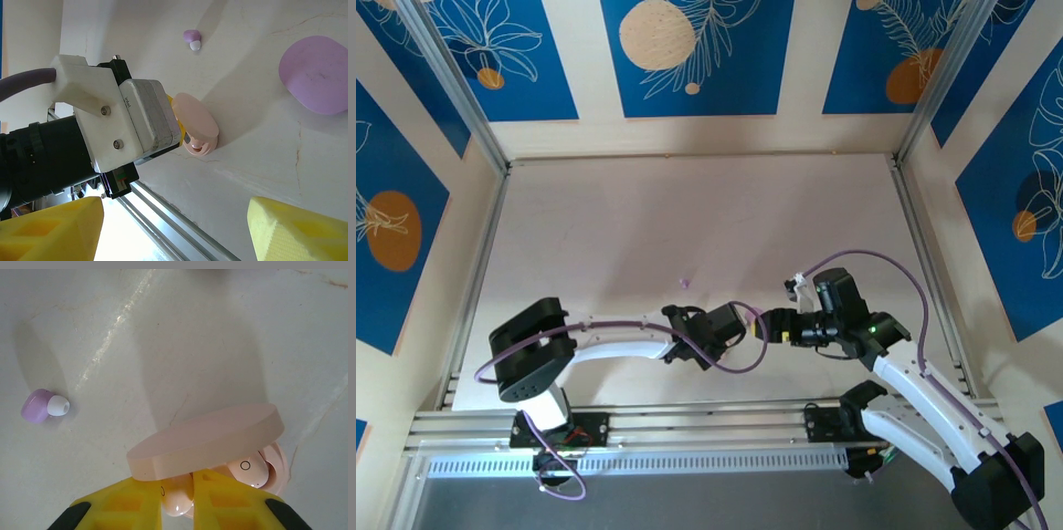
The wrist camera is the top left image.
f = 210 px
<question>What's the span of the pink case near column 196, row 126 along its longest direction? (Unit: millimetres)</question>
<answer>64 mm</answer>
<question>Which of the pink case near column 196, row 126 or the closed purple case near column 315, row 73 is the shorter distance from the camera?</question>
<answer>The closed purple case</answer>
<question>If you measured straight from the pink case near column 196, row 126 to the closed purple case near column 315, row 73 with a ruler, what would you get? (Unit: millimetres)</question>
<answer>96 mm</answer>
